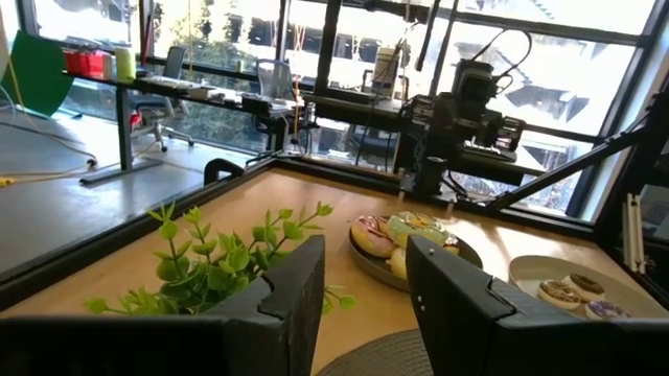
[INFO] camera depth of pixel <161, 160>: 3.45 m
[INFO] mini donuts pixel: <571, 294>
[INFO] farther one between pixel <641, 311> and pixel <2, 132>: Pixel <2, 132>
